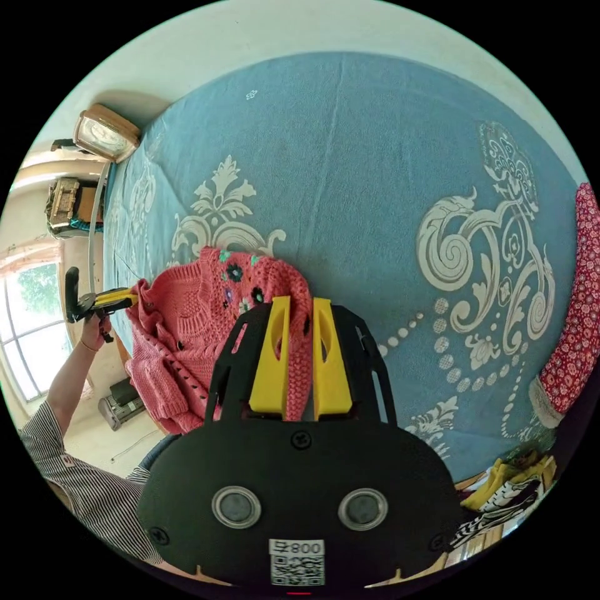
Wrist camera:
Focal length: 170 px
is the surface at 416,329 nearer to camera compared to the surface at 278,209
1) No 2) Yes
2

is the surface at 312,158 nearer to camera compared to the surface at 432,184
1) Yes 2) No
2

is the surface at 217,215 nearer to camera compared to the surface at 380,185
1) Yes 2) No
2

